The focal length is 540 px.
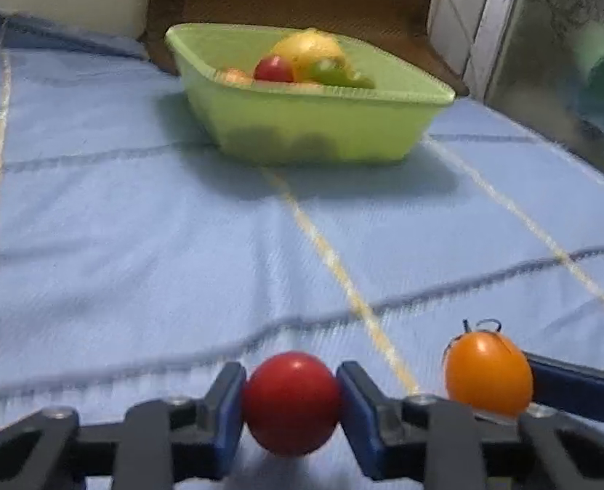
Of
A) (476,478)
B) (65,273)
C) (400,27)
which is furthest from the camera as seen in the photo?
(400,27)

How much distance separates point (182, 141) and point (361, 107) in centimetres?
11.3

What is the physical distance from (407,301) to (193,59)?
0.604 feet

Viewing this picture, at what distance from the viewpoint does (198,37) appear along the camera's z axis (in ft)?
1.299

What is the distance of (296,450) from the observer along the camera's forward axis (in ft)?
0.459

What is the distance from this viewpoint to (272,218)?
27.2cm

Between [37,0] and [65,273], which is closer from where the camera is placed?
[65,273]

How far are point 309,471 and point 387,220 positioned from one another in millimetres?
166

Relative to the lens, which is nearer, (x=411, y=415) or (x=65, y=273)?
(x=411, y=415)

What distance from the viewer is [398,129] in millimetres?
333

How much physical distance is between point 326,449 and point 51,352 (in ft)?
0.329

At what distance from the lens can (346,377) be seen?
0.140 m

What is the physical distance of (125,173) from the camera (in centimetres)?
28.2

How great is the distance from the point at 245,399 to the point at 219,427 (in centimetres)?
3.3

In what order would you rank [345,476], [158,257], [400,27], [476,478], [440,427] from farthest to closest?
[400,27] > [158,257] > [345,476] > [440,427] > [476,478]

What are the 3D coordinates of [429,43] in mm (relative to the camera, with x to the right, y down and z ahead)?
(176, -277, 697)

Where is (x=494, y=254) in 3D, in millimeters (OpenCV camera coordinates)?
(108, 5, 291)

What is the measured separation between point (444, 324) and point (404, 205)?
0.099 metres

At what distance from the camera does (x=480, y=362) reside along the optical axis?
16.6cm

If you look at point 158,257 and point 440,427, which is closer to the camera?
point 440,427

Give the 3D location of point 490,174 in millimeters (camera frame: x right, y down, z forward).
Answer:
(141, -53, 385)

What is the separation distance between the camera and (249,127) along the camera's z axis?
298 mm

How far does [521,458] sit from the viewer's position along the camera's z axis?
8.8 cm
